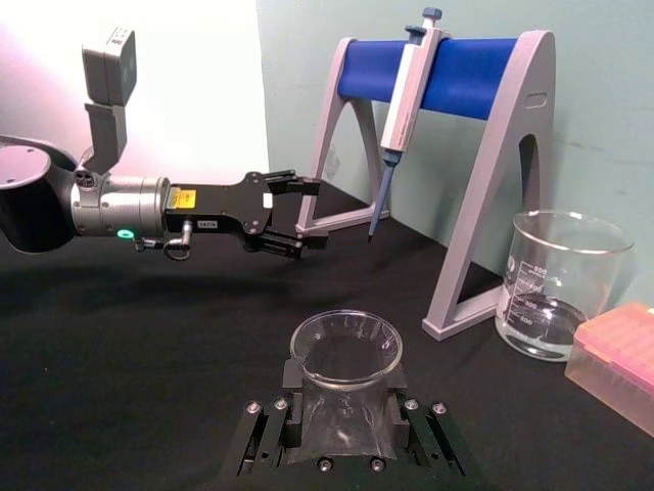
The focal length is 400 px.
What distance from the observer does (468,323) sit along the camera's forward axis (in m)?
0.41

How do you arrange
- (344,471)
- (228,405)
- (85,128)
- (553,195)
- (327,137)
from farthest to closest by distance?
(85,128), (327,137), (553,195), (228,405), (344,471)

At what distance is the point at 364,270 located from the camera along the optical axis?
52.2 centimetres

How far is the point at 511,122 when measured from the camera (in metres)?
0.33

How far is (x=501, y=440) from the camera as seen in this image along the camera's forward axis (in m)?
0.30

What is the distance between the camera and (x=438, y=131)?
554 mm

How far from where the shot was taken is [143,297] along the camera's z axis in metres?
0.46

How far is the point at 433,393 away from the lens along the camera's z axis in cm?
33.6

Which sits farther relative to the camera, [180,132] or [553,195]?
[180,132]

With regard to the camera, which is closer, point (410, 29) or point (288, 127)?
point (410, 29)

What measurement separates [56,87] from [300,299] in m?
0.77

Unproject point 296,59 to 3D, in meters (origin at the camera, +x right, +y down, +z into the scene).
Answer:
(-0.059, -0.394, 0.849)

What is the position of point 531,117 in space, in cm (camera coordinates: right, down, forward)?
(17.6, -10.9, 33.9)

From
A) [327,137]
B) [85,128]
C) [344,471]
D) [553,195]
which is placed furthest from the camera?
[85,128]

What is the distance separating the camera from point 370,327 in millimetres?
162

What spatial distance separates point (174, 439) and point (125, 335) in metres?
0.15

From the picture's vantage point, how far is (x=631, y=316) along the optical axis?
0.34 metres

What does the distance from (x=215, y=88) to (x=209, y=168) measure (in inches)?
7.88

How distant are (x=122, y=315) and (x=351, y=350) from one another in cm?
35.4

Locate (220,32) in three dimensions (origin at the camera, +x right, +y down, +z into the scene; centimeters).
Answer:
(-24.4, -50.0, 93.6)

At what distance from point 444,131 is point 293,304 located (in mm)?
310

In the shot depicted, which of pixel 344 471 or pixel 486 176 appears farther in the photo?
pixel 486 176

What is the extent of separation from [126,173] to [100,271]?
54.3cm
